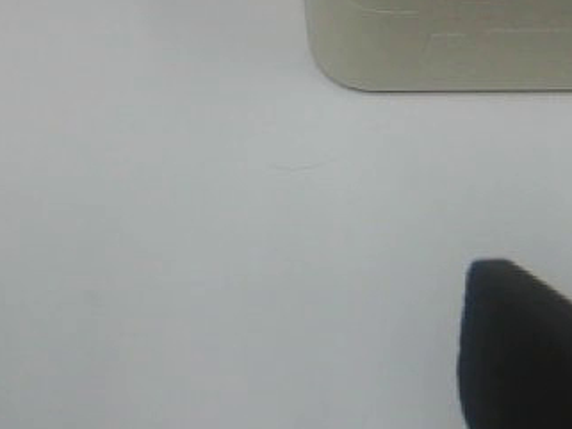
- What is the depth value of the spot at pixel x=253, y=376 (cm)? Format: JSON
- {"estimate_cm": 37.6}
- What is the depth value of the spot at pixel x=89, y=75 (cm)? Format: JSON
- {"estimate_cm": 45.8}
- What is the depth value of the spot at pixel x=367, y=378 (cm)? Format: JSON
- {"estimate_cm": 37.9}
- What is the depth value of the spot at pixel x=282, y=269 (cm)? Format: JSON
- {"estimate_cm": 40.4}
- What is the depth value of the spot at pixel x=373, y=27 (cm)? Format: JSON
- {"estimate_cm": 41.1}
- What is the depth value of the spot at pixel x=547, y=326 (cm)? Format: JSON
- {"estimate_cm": 10.3}
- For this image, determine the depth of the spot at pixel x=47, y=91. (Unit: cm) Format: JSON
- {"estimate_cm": 45.0}
